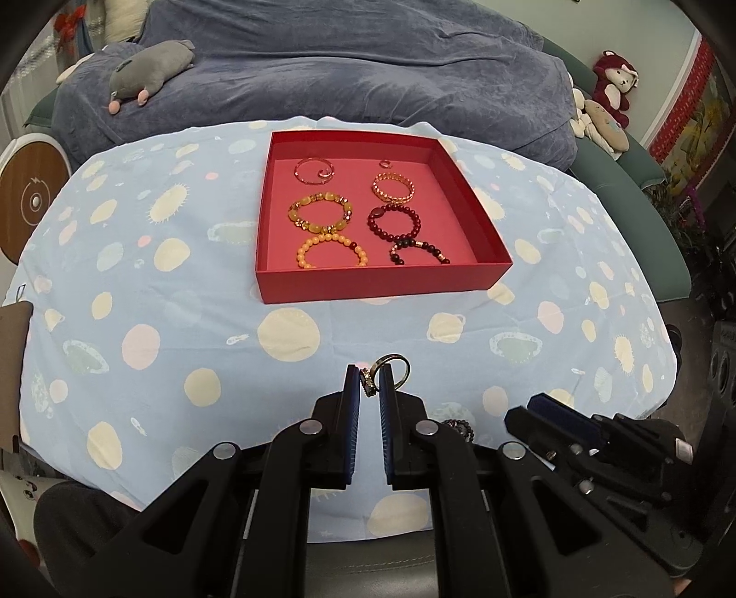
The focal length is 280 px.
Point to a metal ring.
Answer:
[392, 368]

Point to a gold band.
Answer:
(393,187)

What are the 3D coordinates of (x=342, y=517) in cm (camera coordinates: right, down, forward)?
(-1.9, 16.3, 16.5)

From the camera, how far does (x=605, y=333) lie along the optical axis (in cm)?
30.2

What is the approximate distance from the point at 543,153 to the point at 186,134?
124.4cm

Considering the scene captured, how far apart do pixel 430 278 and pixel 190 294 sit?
22.7 centimetres

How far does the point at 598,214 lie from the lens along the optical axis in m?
0.49

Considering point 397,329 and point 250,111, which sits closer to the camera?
point 397,329

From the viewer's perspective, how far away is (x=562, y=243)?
37.7cm

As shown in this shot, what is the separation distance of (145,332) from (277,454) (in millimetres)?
233

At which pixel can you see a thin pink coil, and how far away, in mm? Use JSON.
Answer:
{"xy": [315, 169], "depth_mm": 353}

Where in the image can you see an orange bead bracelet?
[332,250]

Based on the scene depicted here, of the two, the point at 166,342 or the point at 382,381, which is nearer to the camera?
the point at 382,381

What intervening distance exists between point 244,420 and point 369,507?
4.63 inches

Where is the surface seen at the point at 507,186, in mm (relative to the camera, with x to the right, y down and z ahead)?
(245, -199, 431)

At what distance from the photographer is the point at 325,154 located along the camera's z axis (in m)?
0.36

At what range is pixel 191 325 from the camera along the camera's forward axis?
0.719 ft

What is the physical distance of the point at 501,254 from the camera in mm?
272

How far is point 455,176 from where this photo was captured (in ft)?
1.10

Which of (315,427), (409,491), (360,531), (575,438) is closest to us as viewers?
(315,427)

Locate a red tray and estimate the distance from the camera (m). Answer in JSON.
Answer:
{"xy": [382, 287], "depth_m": 0.252}

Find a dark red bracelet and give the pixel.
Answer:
[395, 222]

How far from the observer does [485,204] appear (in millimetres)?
376
